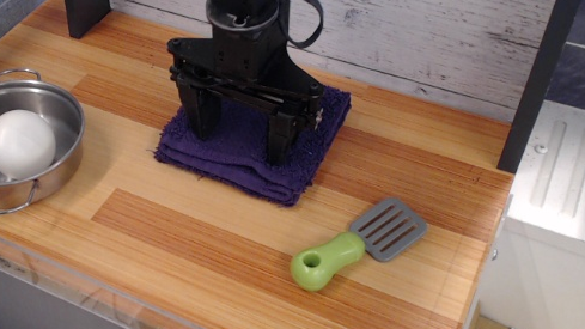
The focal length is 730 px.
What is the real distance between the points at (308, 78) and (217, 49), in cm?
5.6
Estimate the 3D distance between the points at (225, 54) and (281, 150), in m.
0.07
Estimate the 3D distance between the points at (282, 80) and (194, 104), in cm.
6.4
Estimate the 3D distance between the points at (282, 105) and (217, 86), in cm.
4.6
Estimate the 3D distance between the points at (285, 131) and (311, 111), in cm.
1.9
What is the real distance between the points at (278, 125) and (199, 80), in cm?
5.9
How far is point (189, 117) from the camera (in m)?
0.47
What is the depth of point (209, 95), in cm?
47.5
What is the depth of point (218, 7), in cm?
39.4
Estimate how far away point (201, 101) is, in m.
0.46
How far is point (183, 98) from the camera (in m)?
0.46
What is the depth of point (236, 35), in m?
0.39
